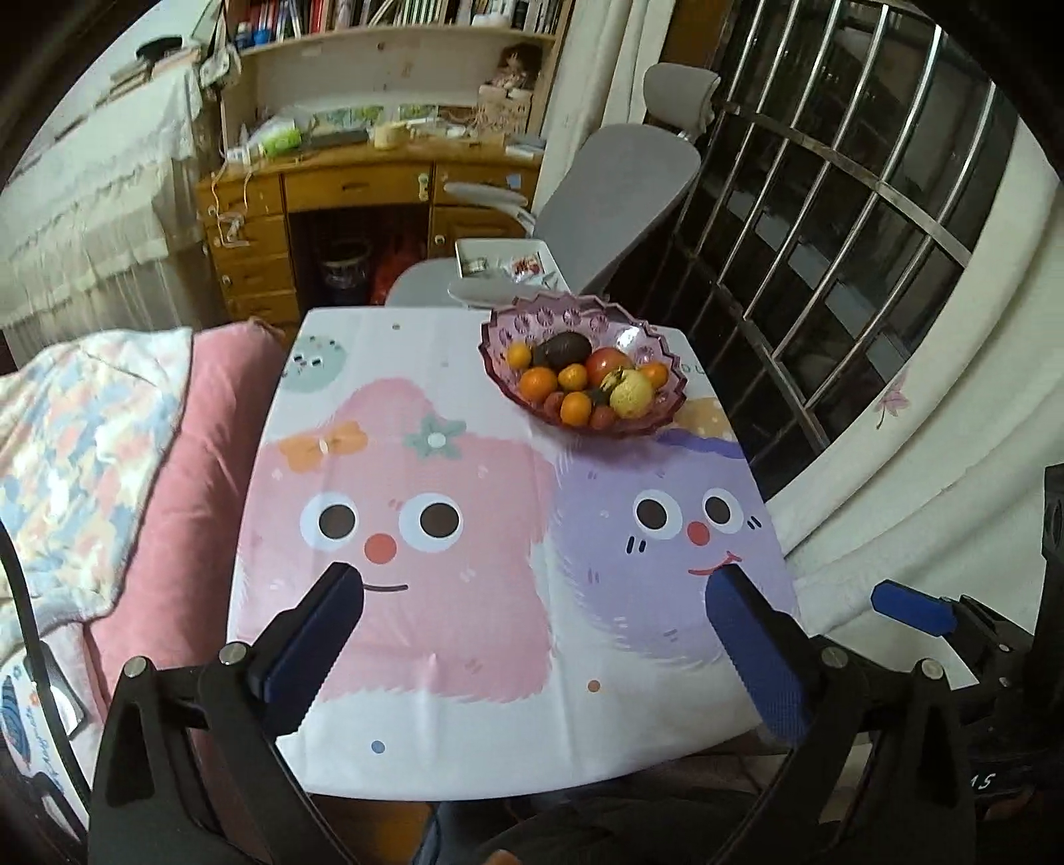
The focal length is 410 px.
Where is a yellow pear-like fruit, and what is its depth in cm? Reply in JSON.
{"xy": [632, 395], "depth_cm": 46.0}
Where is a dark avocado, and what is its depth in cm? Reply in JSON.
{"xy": [565, 348], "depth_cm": 53.9}
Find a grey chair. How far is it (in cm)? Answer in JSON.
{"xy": [612, 193], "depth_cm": 72.5}
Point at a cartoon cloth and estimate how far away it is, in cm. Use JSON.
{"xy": [425, 480], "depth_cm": 44.7}
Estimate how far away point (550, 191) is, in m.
0.972
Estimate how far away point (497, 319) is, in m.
0.530
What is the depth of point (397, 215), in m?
1.395
